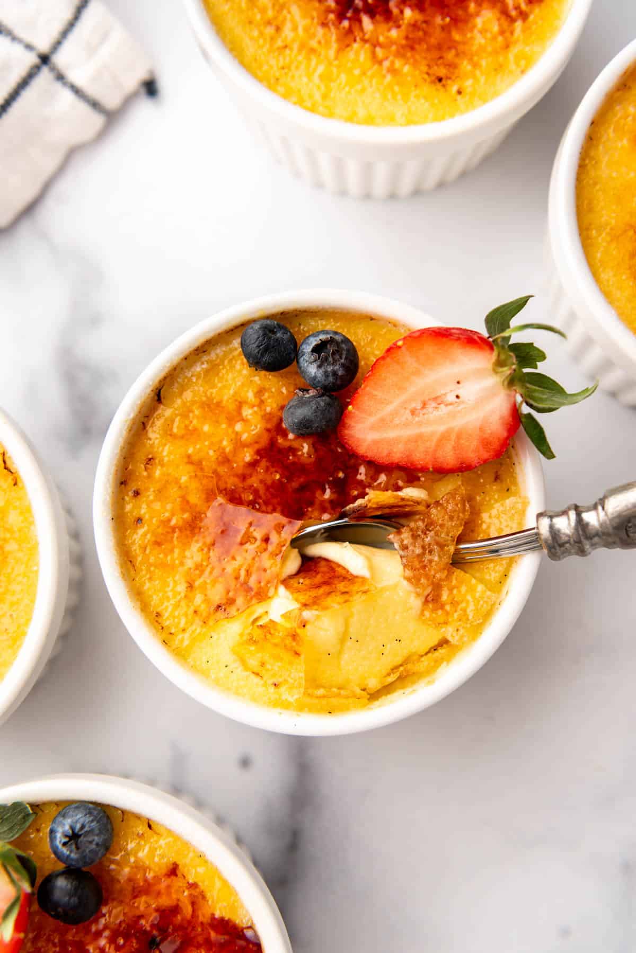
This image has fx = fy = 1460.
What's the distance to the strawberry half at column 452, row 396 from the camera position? The depth is 0.283 metres.
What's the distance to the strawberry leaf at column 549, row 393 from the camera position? The depth is 0.278 metres.
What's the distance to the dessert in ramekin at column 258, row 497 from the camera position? The depth is 0.297 metres.
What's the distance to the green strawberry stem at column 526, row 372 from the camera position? The depth is 0.284 metres.
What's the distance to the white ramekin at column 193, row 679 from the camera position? The depth is 0.294 metres.
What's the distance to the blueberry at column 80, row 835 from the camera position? The depth is 0.295 metres.
